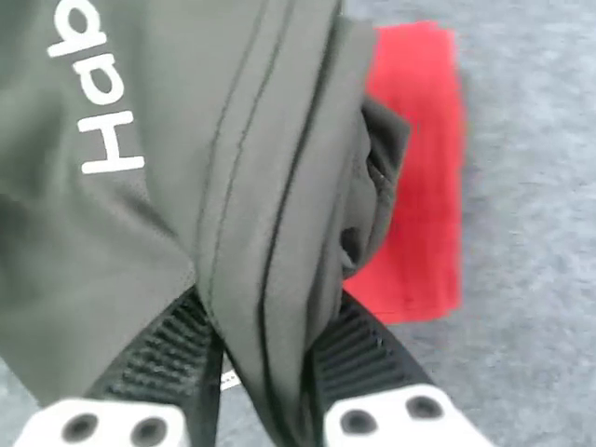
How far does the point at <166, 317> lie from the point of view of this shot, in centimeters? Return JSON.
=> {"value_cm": 10.2}
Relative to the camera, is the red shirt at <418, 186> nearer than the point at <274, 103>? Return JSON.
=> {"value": false}
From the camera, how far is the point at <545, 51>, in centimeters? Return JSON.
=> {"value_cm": 23.7}
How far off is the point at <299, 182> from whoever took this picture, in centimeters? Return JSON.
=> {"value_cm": 8.8}
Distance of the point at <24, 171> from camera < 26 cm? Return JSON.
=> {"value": true}
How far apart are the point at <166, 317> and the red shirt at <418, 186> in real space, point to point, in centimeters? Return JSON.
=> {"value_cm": 16.0}
